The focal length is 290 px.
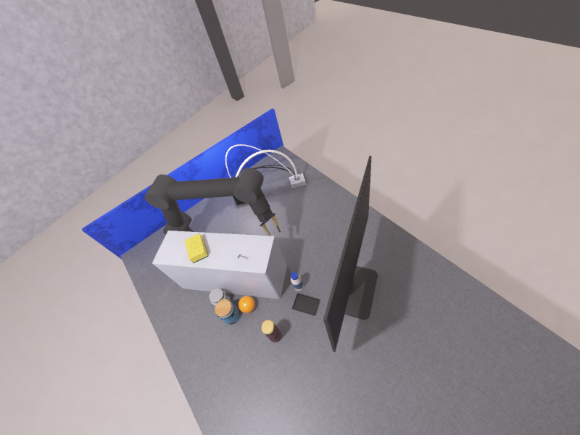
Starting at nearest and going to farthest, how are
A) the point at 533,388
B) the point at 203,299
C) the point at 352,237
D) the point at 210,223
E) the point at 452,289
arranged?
1. the point at 352,237
2. the point at 533,388
3. the point at 452,289
4. the point at 203,299
5. the point at 210,223

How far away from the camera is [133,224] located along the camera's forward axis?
4.950 feet

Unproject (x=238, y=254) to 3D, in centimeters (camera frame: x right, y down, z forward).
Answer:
(-19.8, 14.4, 111.0)

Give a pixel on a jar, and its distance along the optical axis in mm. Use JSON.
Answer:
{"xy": [227, 312], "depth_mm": 1147}

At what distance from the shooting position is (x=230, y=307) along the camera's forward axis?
1157 mm

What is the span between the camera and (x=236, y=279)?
3.768 feet

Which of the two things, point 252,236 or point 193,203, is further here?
point 193,203

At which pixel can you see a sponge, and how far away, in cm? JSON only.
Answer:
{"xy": [196, 248], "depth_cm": 112.4}

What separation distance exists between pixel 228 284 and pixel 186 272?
0.18 m

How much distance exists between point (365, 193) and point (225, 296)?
2.377ft

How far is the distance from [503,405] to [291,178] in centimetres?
127.4

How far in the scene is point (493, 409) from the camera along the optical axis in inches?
35.72

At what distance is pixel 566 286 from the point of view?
1866mm

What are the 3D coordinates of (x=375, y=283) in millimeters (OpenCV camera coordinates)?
(358, 279, 1205)

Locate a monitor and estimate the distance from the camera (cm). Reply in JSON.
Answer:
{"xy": [362, 276], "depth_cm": 123.4}

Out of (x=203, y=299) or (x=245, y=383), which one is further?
(x=203, y=299)

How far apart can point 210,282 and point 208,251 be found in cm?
16.4

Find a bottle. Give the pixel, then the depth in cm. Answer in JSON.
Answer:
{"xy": [296, 281], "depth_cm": 119.3}

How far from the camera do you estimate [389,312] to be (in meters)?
1.14

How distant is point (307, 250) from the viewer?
1.37 meters

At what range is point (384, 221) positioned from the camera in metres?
1.39
